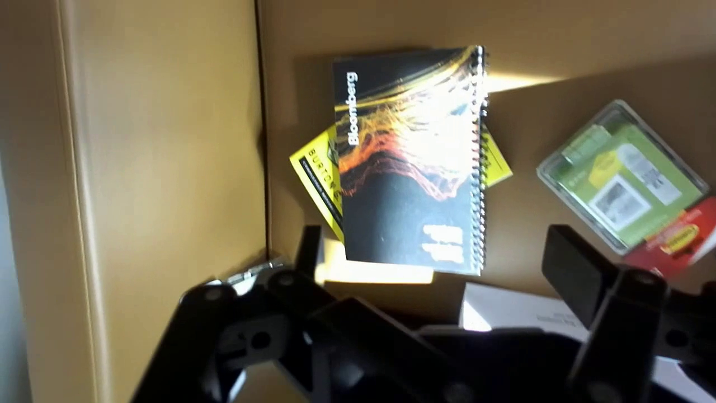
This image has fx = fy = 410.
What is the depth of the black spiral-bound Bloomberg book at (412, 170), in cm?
42.7
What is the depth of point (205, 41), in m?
0.45
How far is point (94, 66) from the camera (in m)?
0.34
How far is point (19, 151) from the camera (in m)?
0.35
